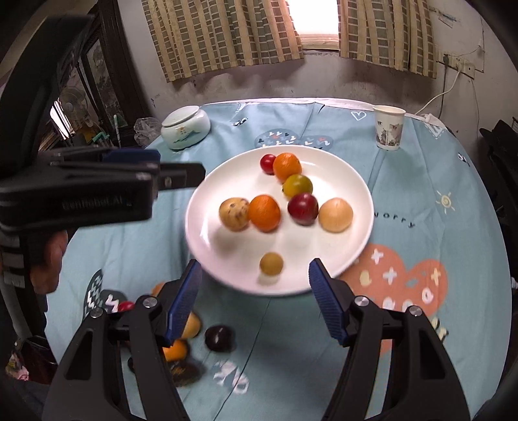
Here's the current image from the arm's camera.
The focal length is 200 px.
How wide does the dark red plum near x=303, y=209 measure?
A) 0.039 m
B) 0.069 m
A) 0.039 m
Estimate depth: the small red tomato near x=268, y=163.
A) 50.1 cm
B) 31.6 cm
B) 31.6 cm
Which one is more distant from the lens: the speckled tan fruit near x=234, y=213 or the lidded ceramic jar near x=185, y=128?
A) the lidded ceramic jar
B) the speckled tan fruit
A) the lidded ceramic jar
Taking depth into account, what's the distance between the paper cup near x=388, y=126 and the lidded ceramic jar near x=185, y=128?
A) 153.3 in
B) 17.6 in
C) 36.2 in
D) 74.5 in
B) 17.6 in
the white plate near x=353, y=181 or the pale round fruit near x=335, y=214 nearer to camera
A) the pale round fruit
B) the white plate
A) the pale round fruit
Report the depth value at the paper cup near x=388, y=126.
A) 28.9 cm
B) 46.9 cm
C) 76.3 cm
A) 28.9 cm
